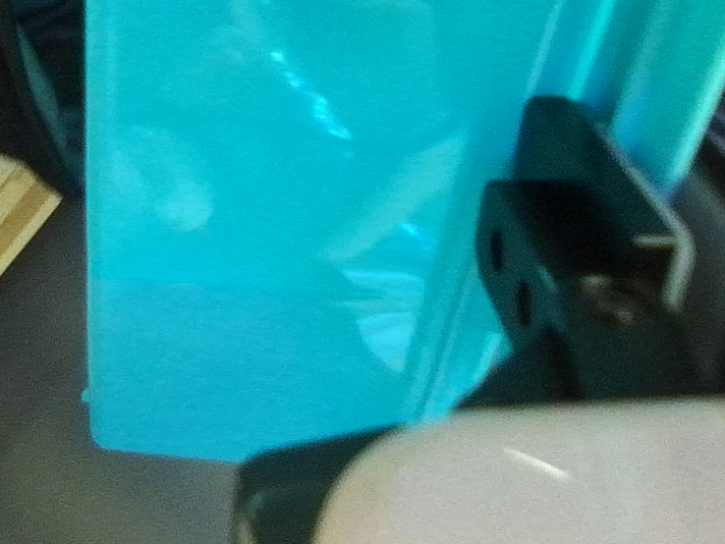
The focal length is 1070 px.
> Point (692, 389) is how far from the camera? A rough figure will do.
11 cm
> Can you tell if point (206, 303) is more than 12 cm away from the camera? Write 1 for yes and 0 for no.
1
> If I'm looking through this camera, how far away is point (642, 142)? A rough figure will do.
15 cm
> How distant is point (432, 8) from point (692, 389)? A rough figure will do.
6 cm
